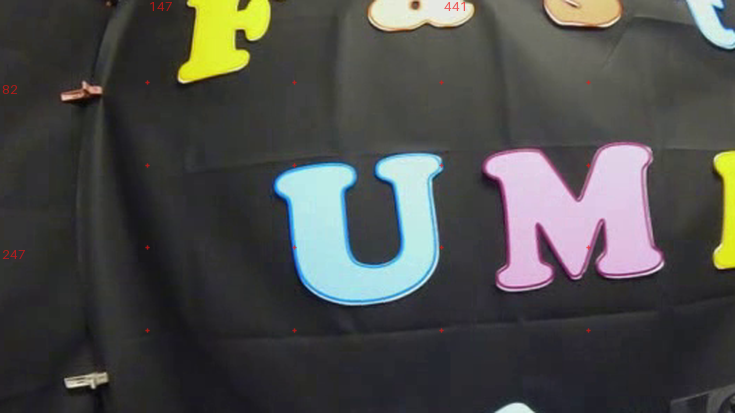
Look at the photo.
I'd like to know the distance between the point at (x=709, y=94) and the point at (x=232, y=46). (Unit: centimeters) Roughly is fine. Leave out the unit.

109

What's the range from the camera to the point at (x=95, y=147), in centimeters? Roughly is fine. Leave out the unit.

96

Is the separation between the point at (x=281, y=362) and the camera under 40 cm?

no

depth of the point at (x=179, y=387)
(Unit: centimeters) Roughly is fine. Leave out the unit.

87

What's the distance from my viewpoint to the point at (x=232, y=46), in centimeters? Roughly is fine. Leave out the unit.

95

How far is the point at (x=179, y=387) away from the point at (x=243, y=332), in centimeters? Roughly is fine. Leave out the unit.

23

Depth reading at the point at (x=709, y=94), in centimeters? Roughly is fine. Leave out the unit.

82

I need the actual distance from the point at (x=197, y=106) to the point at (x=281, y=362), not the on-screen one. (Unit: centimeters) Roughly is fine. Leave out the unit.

64

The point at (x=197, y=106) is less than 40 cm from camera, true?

no

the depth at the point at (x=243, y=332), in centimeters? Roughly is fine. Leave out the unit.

87

